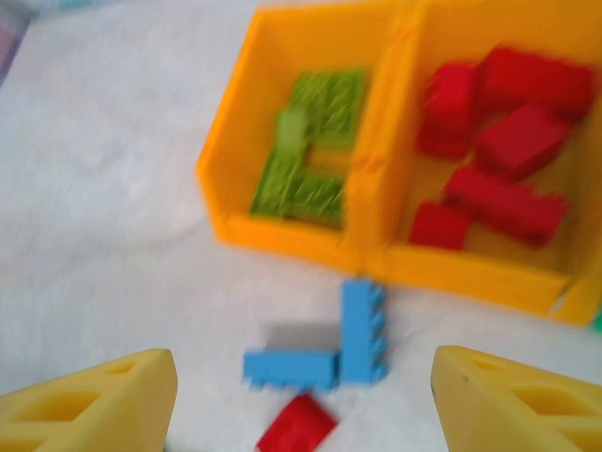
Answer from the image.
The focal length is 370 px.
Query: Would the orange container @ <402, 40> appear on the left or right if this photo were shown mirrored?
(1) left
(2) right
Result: 1
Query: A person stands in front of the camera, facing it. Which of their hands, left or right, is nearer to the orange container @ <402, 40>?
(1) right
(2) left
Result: 2
